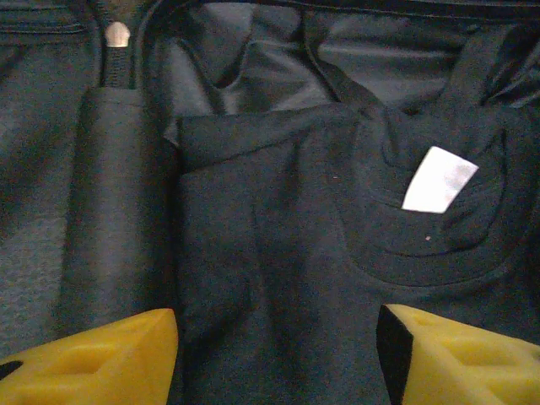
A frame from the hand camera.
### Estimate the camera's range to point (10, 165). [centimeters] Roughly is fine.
14

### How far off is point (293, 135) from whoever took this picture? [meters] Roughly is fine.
0.22

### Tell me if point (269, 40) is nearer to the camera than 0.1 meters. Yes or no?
No.

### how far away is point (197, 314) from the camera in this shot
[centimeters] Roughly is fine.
19

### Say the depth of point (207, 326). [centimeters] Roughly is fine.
19

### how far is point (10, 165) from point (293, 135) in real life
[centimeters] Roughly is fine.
15

